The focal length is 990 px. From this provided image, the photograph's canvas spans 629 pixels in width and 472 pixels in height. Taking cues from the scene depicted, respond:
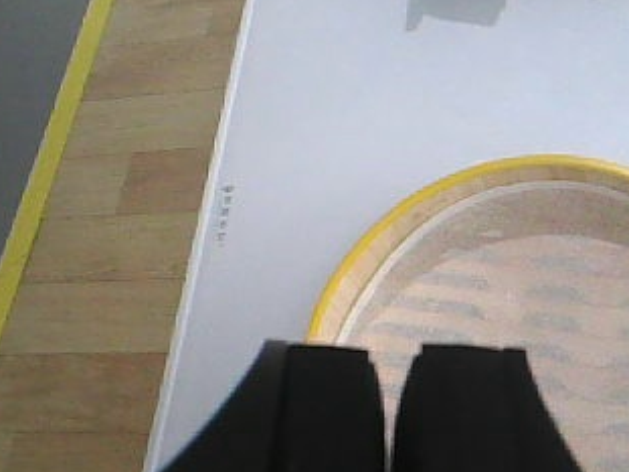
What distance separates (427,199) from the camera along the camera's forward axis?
0.509 metres

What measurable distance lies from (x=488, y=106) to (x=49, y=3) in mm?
1555

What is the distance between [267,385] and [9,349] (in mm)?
1753

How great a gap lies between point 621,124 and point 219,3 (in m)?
1.553

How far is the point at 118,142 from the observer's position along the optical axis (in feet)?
6.298

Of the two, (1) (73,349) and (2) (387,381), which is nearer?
(2) (387,381)

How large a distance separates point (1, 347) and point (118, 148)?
415 millimetres

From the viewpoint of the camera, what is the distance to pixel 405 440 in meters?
0.101

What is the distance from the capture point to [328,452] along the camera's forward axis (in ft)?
0.309

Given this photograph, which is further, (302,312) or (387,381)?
(302,312)

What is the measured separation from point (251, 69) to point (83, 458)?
1.073 meters

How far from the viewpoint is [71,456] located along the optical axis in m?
1.614

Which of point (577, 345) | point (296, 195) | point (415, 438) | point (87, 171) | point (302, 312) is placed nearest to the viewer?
point (415, 438)

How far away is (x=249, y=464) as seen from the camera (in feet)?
0.290

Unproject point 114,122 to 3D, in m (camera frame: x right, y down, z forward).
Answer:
(-0.385, -0.220, 1.948)

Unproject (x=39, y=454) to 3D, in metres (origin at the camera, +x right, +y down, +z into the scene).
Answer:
(-0.434, 0.345, 1.641)

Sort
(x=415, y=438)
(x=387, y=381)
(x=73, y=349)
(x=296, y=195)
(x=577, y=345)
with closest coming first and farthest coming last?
(x=415, y=438) → (x=577, y=345) → (x=387, y=381) → (x=296, y=195) → (x=73, y=349)

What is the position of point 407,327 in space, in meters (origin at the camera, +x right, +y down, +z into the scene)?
(0.049, 0.047, 0.516)

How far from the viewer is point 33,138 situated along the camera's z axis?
6.239 ft

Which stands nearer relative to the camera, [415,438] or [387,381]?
[415,438]

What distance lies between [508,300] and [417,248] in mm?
57

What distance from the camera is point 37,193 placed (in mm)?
1891

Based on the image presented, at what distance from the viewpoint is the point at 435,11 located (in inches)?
25.61
